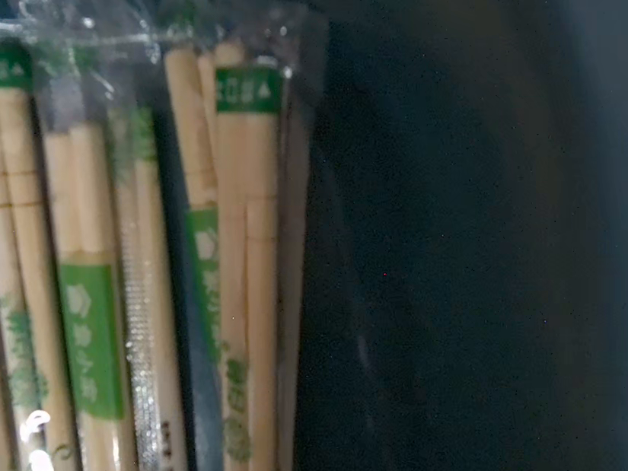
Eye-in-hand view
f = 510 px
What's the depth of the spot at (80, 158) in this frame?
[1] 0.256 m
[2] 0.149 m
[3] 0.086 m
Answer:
3
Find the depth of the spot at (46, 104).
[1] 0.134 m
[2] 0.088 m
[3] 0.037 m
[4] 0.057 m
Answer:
2
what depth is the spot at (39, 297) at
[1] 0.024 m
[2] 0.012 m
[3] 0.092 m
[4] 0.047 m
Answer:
3
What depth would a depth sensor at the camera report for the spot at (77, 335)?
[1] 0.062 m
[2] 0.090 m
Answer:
2
